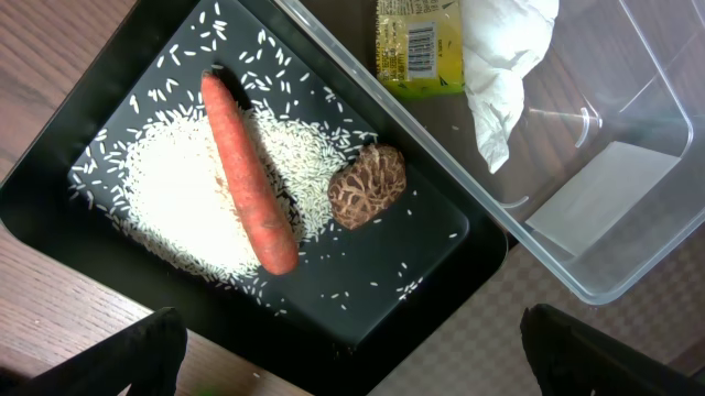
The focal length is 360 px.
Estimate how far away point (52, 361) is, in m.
0.27
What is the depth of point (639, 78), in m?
0.27
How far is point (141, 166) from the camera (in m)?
0.23
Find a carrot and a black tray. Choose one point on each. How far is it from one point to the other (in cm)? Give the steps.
Carrot: at (268, 229), depth ≈ 23.0 cm
Black tray: at (332, 348), depth ≈ 30.9 cm
Difference across the image ≈ 11.6 cm
Depth difference = 30.9 − 23.0 = 7.9 cm
Total distance = √(difference across the image² + depth difference²) = √(11.6² + 7.9²) = 14.0 cm
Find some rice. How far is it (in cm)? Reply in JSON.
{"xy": [174, 183], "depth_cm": 23.6}
